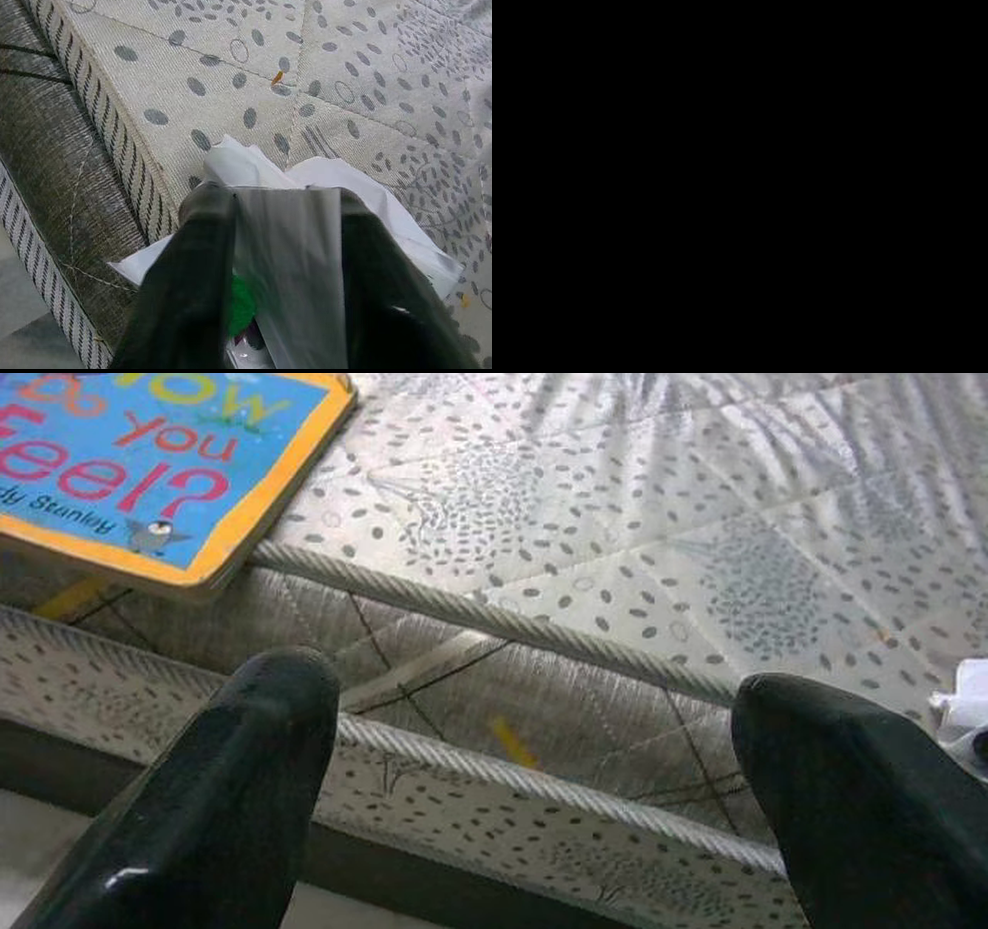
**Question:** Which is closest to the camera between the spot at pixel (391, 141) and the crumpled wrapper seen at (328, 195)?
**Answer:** the crumpled wrapper seen at (328, 195)

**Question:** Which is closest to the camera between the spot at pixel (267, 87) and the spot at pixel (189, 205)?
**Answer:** the spot at pixel (189, 205)

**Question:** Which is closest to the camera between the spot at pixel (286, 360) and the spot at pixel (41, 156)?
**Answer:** the spot at pixel (286, 360)

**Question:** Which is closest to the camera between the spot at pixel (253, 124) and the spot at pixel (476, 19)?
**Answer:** the spot at pixel (253, 124)

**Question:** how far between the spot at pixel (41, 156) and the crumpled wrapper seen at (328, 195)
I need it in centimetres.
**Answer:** 9.2 cm

